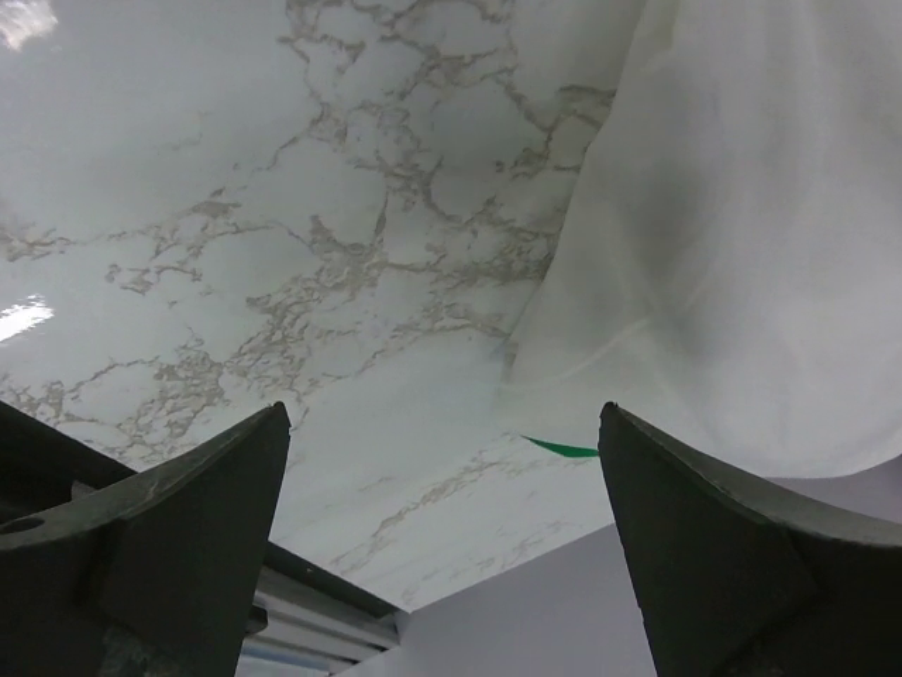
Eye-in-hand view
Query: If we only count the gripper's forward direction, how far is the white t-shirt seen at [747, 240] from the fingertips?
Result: Roughly 0.031 m.
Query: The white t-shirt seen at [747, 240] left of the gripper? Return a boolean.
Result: false
